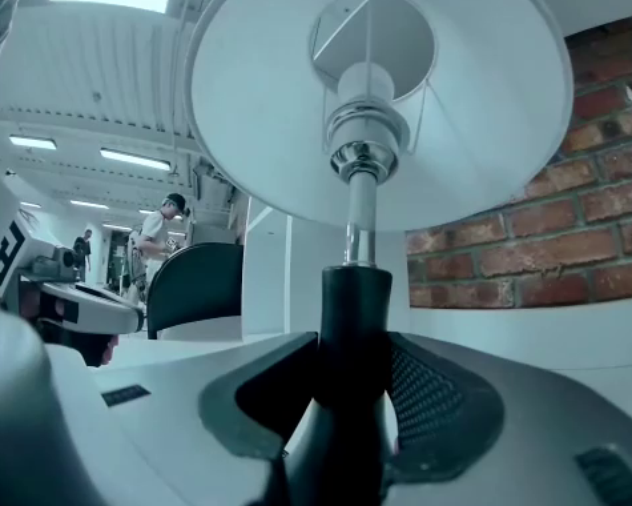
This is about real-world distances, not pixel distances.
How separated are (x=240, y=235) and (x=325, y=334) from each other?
8.412ft

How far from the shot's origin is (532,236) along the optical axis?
0.671 feet

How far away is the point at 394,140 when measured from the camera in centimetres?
10.4

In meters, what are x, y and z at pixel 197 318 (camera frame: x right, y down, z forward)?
(-0.293, 0.162, 0.468)

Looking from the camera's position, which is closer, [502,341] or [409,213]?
[409,213]

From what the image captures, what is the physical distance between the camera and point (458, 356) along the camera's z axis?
0.193 feet

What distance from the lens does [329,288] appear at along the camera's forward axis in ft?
0.331

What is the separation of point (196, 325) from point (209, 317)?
1.49 inches

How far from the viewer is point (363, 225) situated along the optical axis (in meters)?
0.105

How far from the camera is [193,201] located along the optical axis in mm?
4223

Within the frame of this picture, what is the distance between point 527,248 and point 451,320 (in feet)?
0.571

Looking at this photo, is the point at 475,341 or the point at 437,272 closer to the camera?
the point at 475,341

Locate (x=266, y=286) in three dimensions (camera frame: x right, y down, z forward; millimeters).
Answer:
(-116, 79, 474)

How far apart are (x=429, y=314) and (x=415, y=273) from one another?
0.124 metres

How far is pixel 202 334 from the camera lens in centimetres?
46.0

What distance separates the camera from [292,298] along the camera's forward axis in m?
0.222

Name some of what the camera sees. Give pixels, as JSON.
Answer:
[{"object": "shade", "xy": [487, 87]}]

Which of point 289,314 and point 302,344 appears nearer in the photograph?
point 302,344
